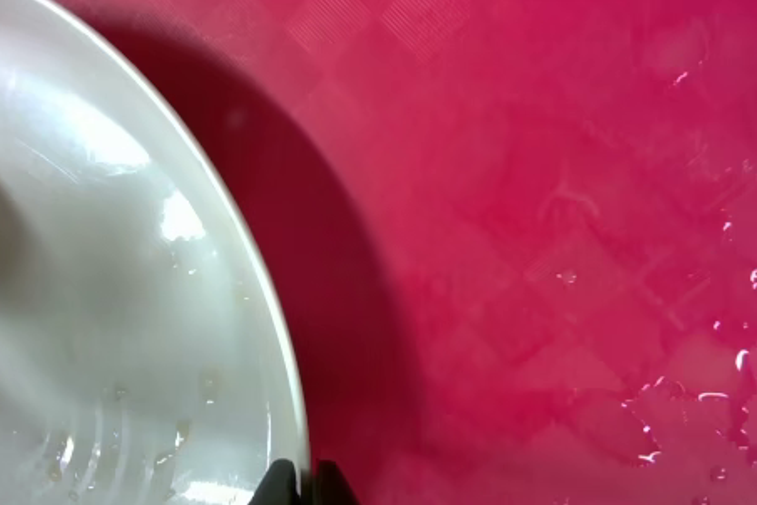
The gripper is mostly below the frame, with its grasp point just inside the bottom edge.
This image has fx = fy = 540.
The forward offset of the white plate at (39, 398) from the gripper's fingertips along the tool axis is 3.1 centimeters.
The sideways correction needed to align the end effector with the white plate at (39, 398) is 6.2 centimeters to the left.
